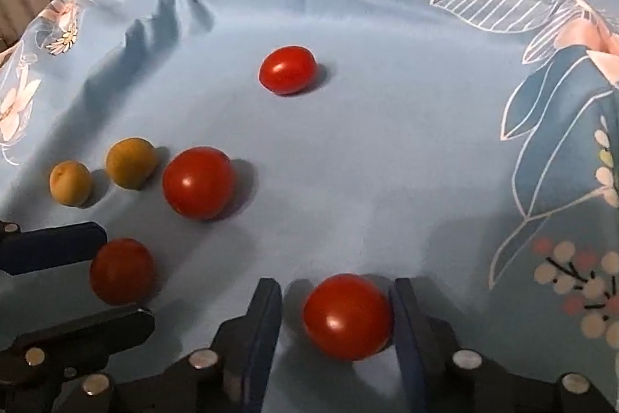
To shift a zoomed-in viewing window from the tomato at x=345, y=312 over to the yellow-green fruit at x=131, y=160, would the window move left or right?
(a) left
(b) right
a

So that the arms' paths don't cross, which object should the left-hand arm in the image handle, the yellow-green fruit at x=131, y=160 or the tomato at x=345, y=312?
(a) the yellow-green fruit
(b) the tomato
a

